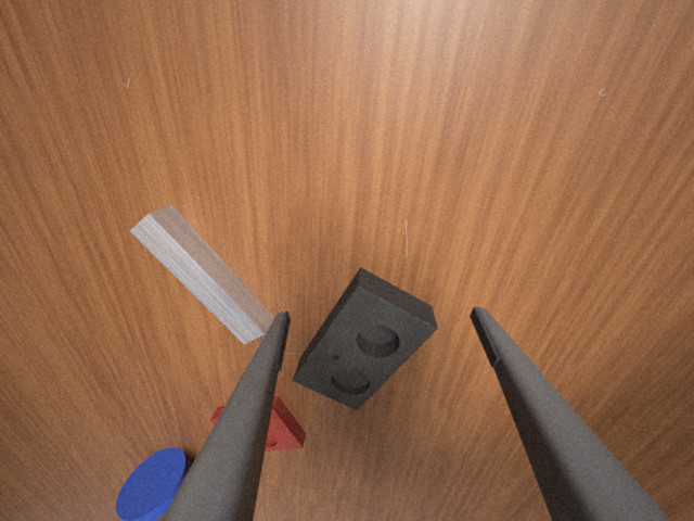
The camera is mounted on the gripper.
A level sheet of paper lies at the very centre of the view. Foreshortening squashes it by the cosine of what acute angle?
28°.
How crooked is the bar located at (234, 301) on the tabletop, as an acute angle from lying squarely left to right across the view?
56°.
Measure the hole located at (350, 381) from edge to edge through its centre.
0.03 meters.
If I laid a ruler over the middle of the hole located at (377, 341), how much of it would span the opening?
0.03 meters.
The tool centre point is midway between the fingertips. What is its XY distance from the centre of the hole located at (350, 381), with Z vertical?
0.10 meters.
